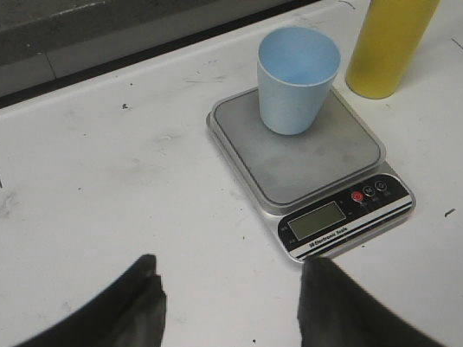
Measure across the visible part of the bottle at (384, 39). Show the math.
Real size ~ 6.2 cm
Edge pixels: (362, 29), (413, 54)
Size in pixels = sqrt((413 - 362)**2 + (54 - 29)**2) = 57 px
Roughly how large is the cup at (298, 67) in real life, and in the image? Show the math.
Real size ~ 9.8 cm
Edge pixels: (298, 27), (298, 132)
Size in pixels = 132 - 27 = 105 px
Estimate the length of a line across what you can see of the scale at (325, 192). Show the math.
Real size ~ 14.4 cm
Edge pixels: (251, 197), (366, 127)
Size in pixels = sqrt((366 - 251)**2 + (197 - 127)**2) = 135 px
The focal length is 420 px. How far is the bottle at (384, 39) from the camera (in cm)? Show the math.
Distance from the camera = focal length * real size / size in pixels = 420 * 6.2 / 57 = 45.7 cm
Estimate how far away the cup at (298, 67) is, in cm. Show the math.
Distance from the camera = focal length * real size / size in pixels = 420 * 9.8 / 105 = 39.2 cm
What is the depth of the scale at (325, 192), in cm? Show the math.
Distance from the camera = focal length * real size / size in pixels = 420 * 14.4 / 135 = 44.8 cm
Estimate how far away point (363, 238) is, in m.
0.40
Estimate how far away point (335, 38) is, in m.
0.57
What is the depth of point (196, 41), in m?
0.56
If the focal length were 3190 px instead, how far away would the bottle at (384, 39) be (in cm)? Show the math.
Distance from the camera = focal length * real size / size in pixels = 3190 * 6.2 / 57 = 347.0 cm
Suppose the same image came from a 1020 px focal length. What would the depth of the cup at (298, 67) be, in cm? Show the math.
Distance from the camera = focal length * real size / size in pixels = 1020 * 9.8 / 105 = 95.2 cm
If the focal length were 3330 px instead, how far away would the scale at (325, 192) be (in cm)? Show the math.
Distance from the camera = focal length * real size / size in pixels = 3330 * 14.4 / 135 = 355.2 cm
